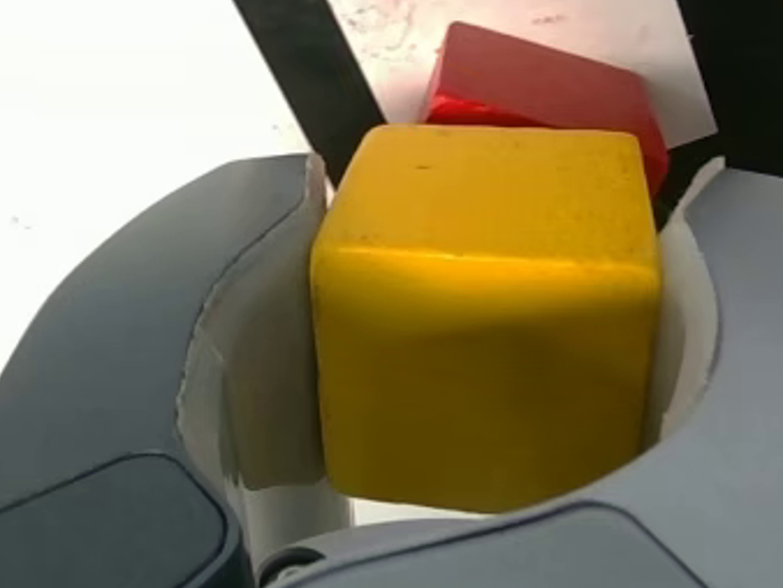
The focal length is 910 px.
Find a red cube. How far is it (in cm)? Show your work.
Pixel: (552, 93)
Opposite edges: (437, 66), (664, 140)
Apparent size = sqrt((664 - 437)**2 + (140 - 66)**2) = 239 px
True size ~ 4.2 cm
Distance = focal length * true size / apparent size = 910 * 4.2 / 239 = 16.0 cm
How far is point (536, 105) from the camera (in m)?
0.155
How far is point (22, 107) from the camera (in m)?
0.207
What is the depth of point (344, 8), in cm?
18.2
